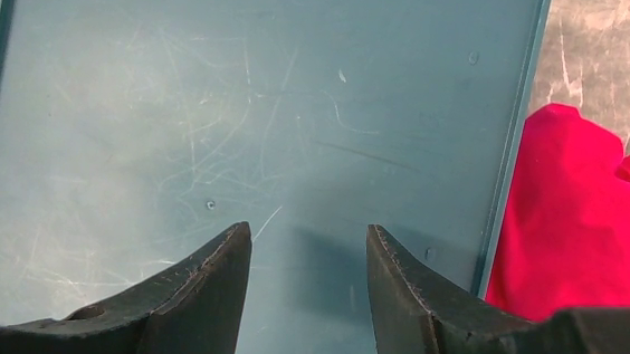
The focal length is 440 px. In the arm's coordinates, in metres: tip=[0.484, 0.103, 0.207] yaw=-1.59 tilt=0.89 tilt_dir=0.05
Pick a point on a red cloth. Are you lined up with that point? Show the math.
Red cloth: pixel (584, 242)
Spot straight below the gripper: (315, 225)
Error right in the picture: about 0.151 m
Error up in the picture: about -0.017 m
Picture right, in the arm's axes = (cos(yaw), sin(yaw)) = (cos(-1.59), sin(-1.59)) = (-0.019, -1.000)
Picture up, in the arm's axes = (-sin(yaw), cos(yaw)) = (1.000, -0.019)
Move = error right * picture right + error up * picture up = 0.151 * (-0.019, -1.000) + (-0.017) * (1.000, -0.019) = (-0.020, -0.151) m
Target = tip + move = (0.484, 0.103) + (-0.020, -0.151) = (0.464, -0.048) m
Length of the move = sqrt((-0.020)^2 + (-0.151)^2) = 0.152 m
Lined up (within 0.02 m)? 0.152 >= 0.02, so no
